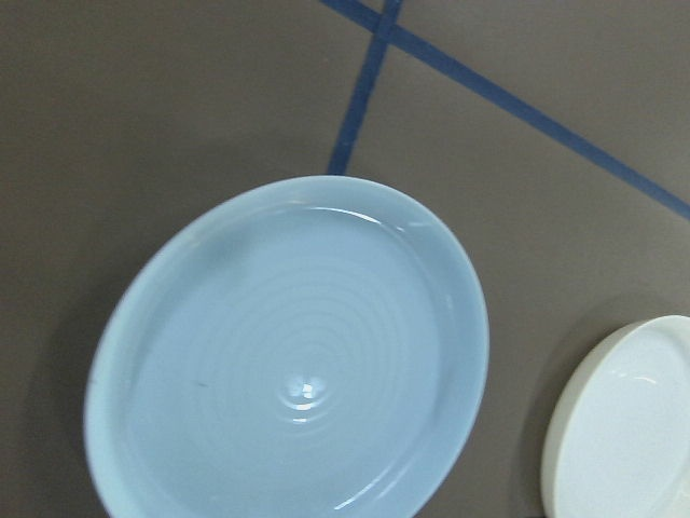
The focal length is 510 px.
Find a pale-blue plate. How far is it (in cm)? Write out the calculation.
Position in the image: (288, 369)
Edges: (98, 346), (487, 346)
Span in the image = 487 - 98 = 389 px
Actual span ≈ 18.6 cm
Depth = focal length × actual span / span in the image = 510 × 18.6 / 389 = 24.4 cm
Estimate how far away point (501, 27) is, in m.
0.281
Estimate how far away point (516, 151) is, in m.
0.295
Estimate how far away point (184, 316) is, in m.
0.214
